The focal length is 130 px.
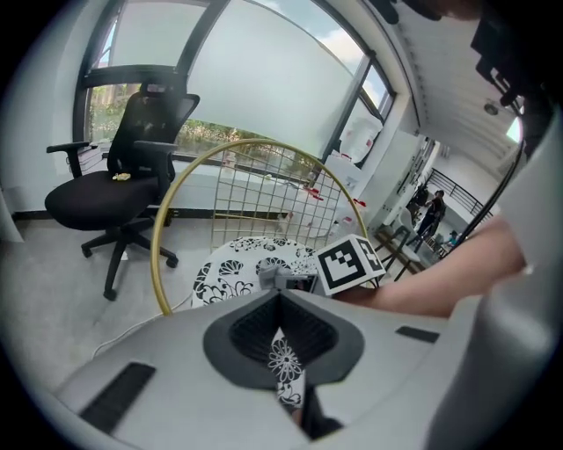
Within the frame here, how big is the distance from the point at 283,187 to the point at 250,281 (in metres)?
1.084

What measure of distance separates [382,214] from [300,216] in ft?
5.987

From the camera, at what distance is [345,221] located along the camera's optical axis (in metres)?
1.781

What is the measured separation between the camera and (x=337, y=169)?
1.063m

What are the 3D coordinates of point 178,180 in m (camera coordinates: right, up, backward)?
(-0.163, 0.071, -0.179)

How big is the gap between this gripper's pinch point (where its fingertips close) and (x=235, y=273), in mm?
195

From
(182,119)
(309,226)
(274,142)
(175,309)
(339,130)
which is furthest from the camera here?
(339,130)

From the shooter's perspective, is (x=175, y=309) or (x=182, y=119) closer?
(x=175, y=309)

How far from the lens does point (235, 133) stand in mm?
1044

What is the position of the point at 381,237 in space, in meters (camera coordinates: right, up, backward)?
(1.930, -0.255, -2.141)

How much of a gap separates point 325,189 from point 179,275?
50.16 inches

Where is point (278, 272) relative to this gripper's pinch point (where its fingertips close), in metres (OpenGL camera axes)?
(-0.009, -0.055, -0.180)

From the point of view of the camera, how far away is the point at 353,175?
1042 mm

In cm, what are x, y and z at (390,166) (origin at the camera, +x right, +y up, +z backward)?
(168.7, 88.0, -157.7)

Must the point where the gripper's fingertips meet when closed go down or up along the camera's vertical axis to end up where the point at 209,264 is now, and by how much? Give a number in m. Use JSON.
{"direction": "down", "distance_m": 0.025}

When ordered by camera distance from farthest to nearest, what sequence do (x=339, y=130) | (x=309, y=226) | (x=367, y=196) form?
(x=367, y=196), (x=339, y=130), (x=309, y=226)

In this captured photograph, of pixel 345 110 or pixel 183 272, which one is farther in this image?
pixel 345 110

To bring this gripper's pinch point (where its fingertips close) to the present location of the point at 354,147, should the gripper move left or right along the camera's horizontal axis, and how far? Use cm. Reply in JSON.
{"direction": "right", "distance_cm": 63.4}

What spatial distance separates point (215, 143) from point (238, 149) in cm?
22.6

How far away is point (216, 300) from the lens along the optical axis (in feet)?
0.647

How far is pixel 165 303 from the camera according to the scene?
0.126m

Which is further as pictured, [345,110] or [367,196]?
[367,196]

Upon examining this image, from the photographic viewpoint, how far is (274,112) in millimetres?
1052

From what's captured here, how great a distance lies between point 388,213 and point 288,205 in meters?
2.112

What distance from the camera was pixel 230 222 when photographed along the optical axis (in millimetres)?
1140

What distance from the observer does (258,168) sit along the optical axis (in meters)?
1.320

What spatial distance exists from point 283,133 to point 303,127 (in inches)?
10.03
